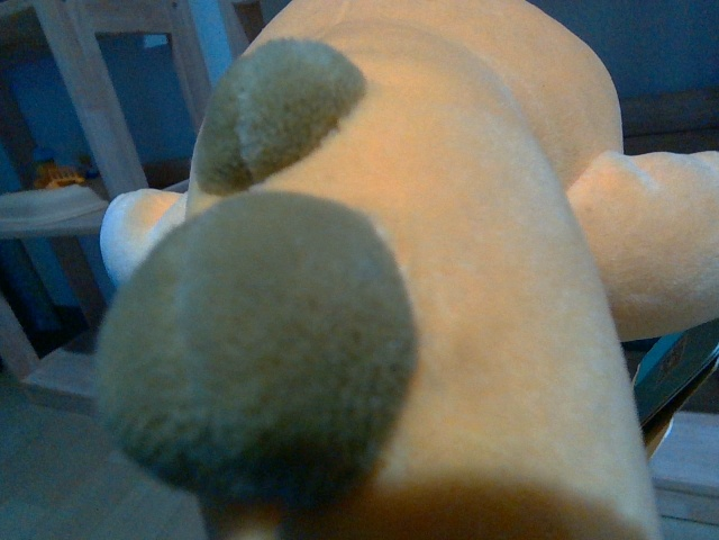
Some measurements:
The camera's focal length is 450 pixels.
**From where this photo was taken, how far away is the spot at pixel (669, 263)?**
approx. 10.1 cm

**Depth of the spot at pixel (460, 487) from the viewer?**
approx. 5.1 cm

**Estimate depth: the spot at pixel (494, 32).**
approx. 11.0 cm

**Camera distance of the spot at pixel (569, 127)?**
approx. 10.8 cm

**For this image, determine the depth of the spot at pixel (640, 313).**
approx. 10.7 cm

